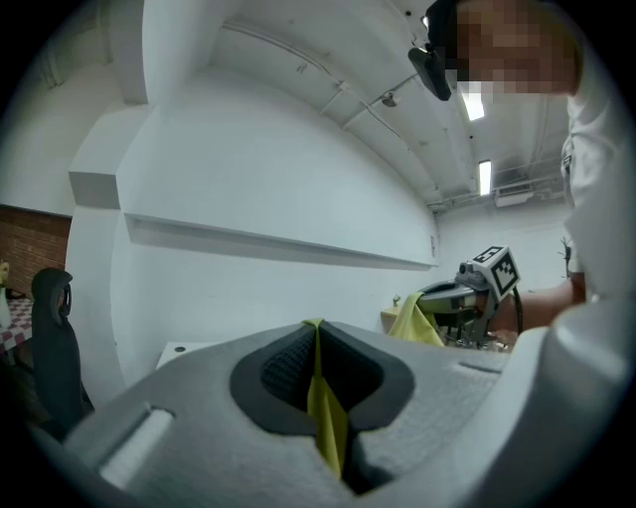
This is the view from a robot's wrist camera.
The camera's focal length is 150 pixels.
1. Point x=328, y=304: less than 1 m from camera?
no
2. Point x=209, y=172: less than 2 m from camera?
yes
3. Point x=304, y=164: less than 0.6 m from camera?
no
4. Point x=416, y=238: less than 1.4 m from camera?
no
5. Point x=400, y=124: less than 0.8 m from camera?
no
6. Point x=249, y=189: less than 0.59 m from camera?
no
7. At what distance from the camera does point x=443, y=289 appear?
approximately 0.23 m
